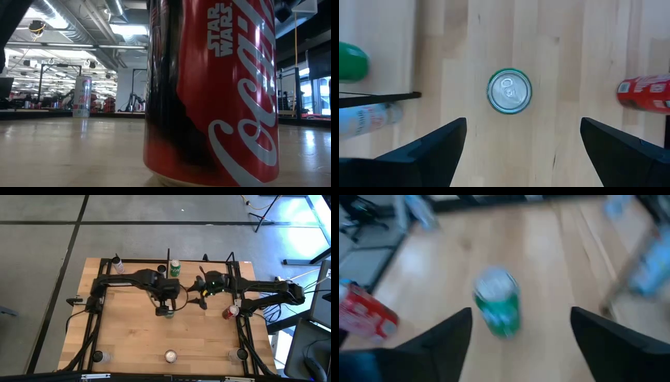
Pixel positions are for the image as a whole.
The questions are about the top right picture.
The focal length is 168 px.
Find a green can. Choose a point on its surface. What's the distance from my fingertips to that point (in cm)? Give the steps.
Where the fingertips would meet: pixel (521, 124), depth ≈ 11.0 cm
Green can: pixel (510, 91), depth ≈ 21.5 cm
Forward = object depth - fingertip depth = 21.5 - 11.0 = 10.5 cm
Right of the fingertips ≈ -0.5 cm
Down from the fingertips ≈ -2.4 cm
Distance = sqrt(forward^2 + right^2 + down^2) = sqrt(10.5^2 + (-0.5)^2 + (-2.4)^2) = 10.8 cm
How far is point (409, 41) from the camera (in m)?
0.293
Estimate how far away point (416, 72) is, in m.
0.337
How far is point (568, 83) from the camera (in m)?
0.340
